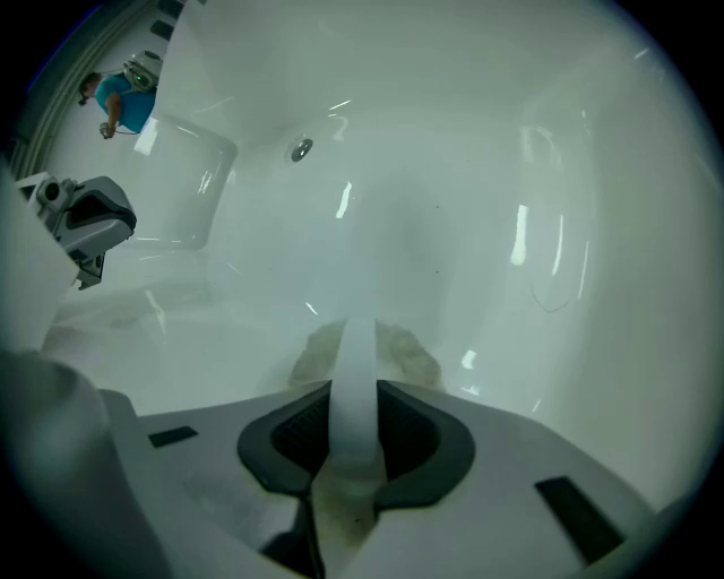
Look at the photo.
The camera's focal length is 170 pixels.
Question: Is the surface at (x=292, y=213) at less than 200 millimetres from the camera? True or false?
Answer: false

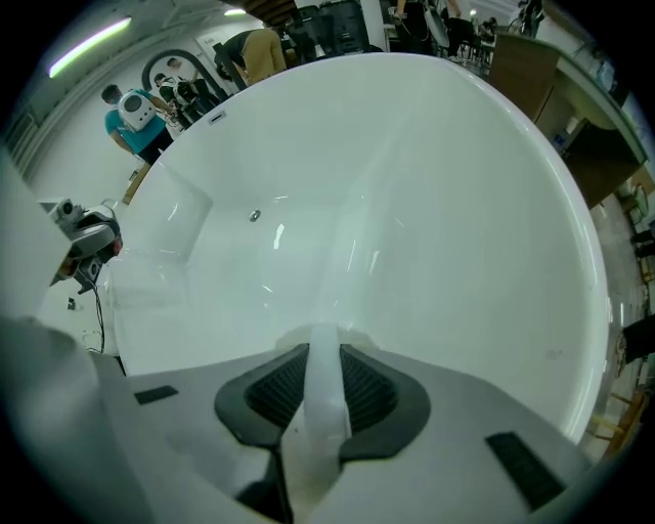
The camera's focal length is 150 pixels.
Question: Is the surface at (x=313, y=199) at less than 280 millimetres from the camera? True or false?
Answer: false

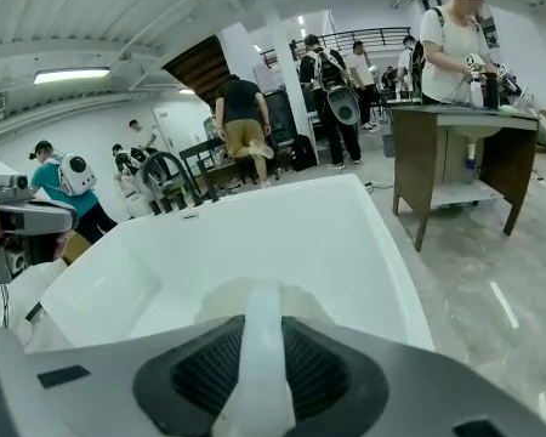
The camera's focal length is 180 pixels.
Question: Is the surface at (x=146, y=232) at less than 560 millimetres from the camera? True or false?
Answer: false

